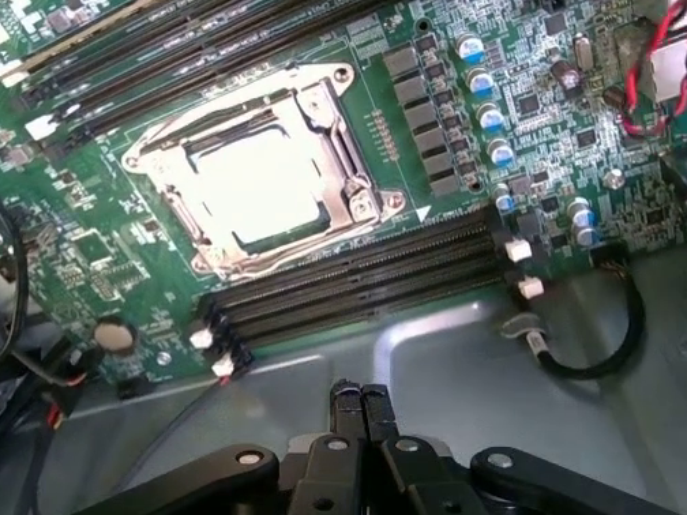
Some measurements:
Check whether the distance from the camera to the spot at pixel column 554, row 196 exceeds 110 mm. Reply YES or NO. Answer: YES
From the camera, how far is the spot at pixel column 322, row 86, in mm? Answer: I'd estimate 193 mm.
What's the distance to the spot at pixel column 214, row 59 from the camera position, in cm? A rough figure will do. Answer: It's 19 cm away.
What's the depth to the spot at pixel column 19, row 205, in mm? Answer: Approximately 235 mm.
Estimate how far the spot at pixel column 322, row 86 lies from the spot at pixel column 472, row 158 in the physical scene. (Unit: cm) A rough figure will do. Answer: About 7 cm, straight-line.
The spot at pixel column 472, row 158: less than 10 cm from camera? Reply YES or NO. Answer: NO
